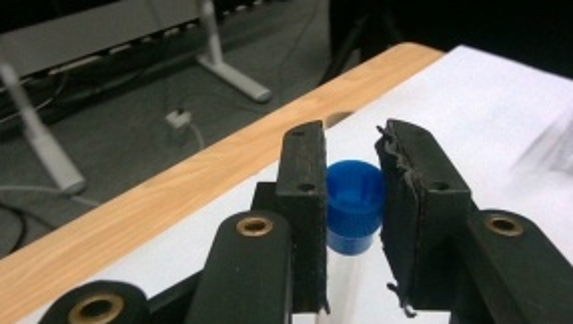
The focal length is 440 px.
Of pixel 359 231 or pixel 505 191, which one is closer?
pixel 359 231

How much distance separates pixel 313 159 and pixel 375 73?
1.879 feet

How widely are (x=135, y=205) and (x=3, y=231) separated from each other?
108.3 cm

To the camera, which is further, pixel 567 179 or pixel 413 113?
pixel 413 113

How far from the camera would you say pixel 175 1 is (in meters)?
1.71

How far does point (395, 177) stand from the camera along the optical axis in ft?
0.29

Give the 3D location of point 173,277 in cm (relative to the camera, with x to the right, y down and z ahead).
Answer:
(-9.0, 9.3, 36.0)

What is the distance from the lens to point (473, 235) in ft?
0.22

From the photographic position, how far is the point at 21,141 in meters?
1.64

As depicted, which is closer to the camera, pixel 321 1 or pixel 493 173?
pixel 493 173

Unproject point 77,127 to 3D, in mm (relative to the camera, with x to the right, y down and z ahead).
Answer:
(-789, -135, 1688)

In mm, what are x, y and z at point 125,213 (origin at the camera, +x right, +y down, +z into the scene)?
(-161, 51, 448)

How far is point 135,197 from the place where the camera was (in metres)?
0.46

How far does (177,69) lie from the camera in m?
1.99

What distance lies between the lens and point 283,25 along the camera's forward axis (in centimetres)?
228.7

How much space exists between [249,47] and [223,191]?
175.8 centimetres

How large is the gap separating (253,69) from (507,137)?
1573 mm

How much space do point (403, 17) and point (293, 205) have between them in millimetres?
1527

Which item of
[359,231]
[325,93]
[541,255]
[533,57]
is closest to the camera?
[541,255]

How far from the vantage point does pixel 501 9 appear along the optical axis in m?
1.08

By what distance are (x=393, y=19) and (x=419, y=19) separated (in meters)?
0.14

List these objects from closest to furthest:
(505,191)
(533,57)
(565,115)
(505,191)
(565,115)
(533,57)

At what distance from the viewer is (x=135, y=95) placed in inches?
72.48
